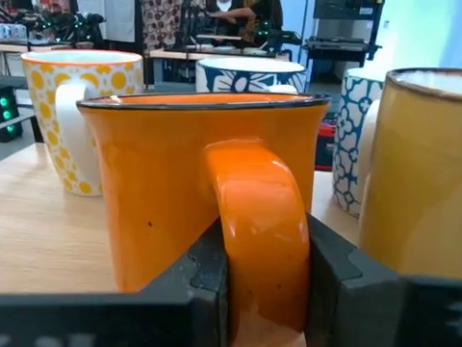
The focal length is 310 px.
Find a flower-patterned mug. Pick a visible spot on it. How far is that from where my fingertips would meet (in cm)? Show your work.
Where the fingertips would meet: at (257, 227), depth ~ 10.9 cm
Flower-patterned mug: at (72, 75), depth ~ 20.4 cm
Ahead = object depth - fingertip depth = 20.4 - 10.9 = 9.5 cm
Right of the fingertips ~ -11.2 cm
Down from the fingertips ~ -8.3 cm
Total distance = sqrt(ahead**2 + right**2 + down**2) = sqrt(9.5**2 + (-11.2)**2 + (-8.3)**2) = 16.9 cm
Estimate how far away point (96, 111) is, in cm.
10.5
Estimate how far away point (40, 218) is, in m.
0.229
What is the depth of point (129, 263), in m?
0.127
